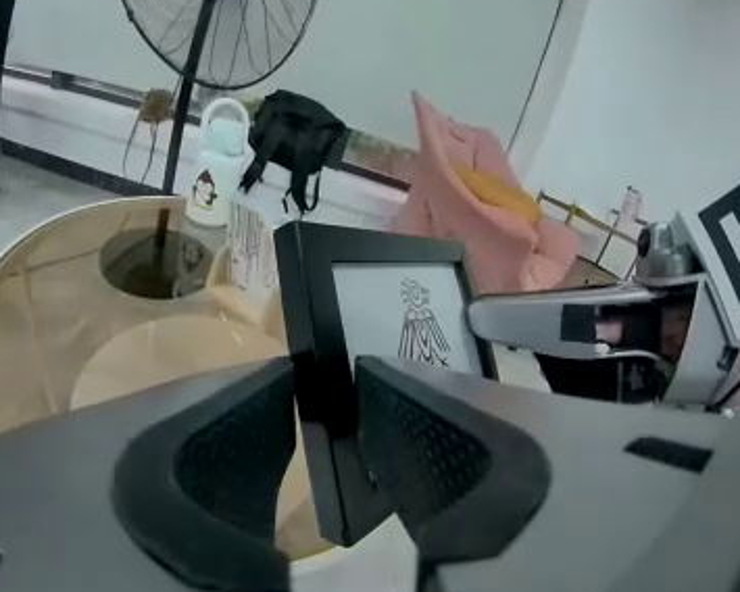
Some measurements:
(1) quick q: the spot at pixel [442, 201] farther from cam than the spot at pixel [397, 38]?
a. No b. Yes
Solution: a.
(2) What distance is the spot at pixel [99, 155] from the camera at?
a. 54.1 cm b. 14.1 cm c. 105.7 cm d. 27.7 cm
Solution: c.
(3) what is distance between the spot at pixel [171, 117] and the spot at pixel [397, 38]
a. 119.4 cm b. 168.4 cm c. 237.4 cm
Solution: a.
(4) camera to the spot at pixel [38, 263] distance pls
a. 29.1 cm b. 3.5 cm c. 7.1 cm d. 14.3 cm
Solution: a.
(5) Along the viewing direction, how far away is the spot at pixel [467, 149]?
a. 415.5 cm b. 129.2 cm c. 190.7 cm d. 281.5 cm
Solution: b.
